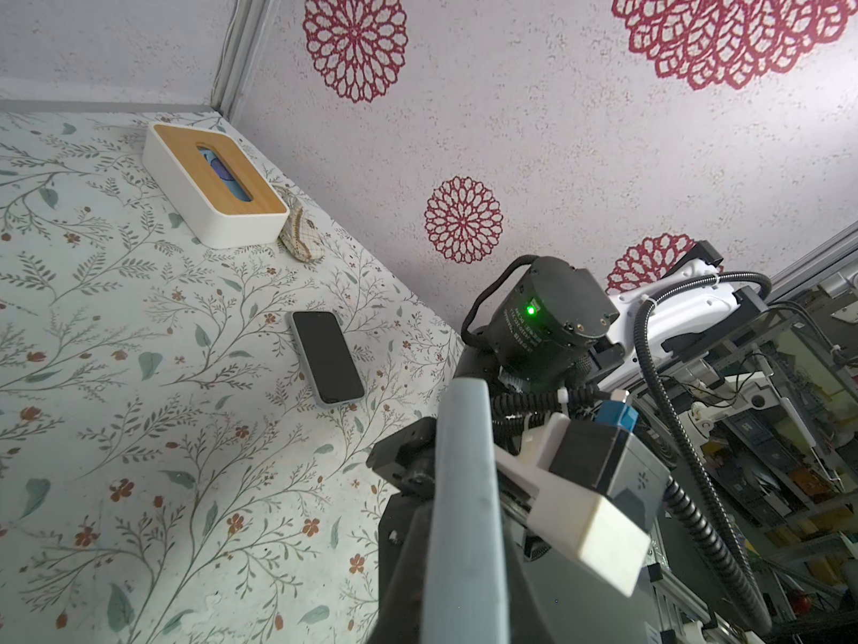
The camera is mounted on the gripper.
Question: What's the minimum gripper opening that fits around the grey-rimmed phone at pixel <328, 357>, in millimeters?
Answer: Around 73 mm across.

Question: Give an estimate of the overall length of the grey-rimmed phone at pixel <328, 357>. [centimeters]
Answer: 14.8 cm.

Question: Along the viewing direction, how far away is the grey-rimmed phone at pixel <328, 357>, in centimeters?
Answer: Its depth is about 52.3 cm.

